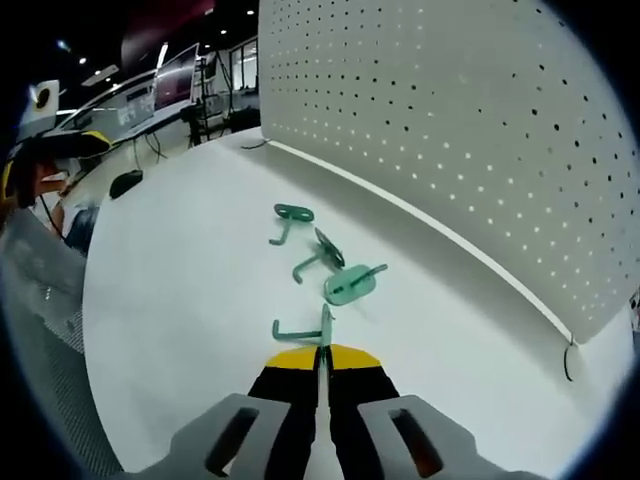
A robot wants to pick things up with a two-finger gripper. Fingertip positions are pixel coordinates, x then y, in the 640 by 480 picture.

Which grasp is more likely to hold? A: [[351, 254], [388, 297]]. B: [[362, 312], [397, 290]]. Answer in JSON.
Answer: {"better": "A", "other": "slips"}

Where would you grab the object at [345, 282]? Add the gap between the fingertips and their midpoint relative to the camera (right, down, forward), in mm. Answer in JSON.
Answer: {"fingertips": [[315, 285], [399, 272]], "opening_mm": 75, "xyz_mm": [30, 26, 171]}

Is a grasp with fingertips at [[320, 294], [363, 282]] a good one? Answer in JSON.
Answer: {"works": false, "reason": "misses"}

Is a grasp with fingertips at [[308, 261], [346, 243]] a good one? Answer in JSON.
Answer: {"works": true}

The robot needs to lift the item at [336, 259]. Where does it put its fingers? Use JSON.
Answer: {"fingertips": [[316, 257], [339, 246]]}

